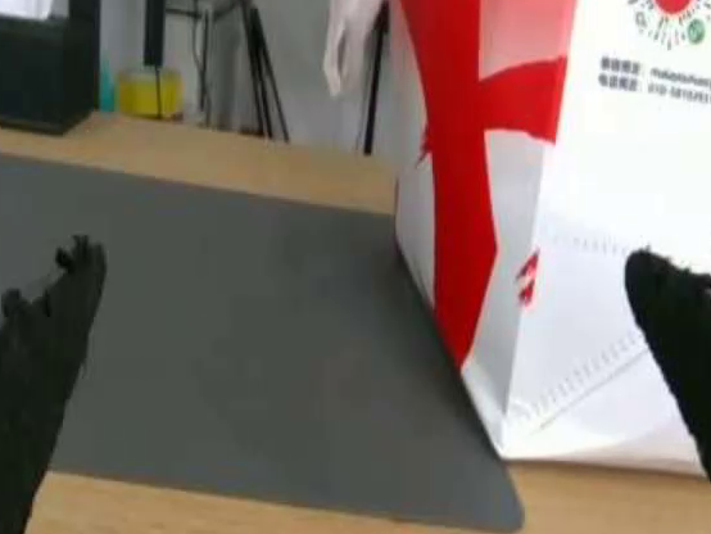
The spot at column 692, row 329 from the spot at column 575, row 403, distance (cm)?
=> approximately 27.3 centimetres
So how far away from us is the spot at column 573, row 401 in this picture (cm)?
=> approximately 37.0 centimetres
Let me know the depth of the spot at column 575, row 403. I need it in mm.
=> approximately 370 millimetres
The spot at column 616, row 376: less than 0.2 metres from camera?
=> no
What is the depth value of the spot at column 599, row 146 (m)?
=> approximately 0.333 metres
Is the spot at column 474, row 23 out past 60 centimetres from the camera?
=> no
